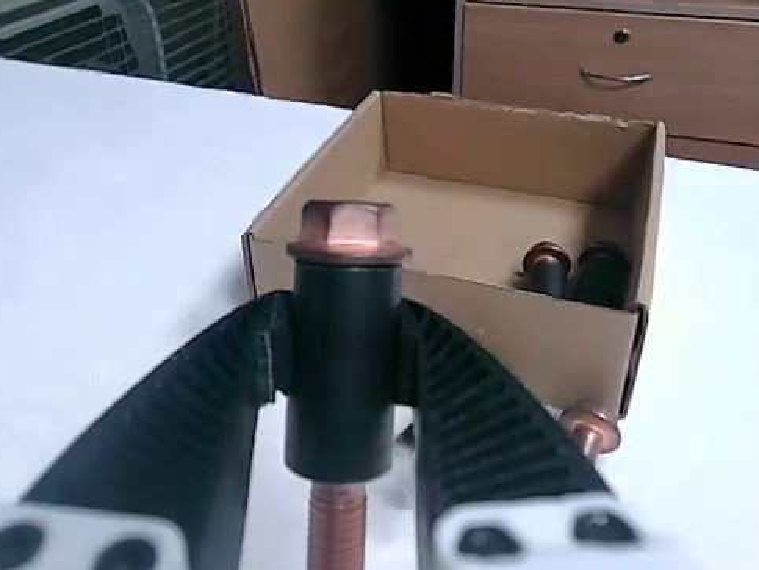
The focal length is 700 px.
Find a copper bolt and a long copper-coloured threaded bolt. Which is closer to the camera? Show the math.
Copper bolt: pixel (587, 422), depth ≈ 24.5 cm
Long copper-coloured threaded bolt: pixel (337, 539), depth ≈ 13.1 cm
Depths: 13.1 < 24.5
Closer: long copper-coloured threaded bolt
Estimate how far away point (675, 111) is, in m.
1.124
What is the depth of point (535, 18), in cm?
112.8
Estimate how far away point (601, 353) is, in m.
0.252
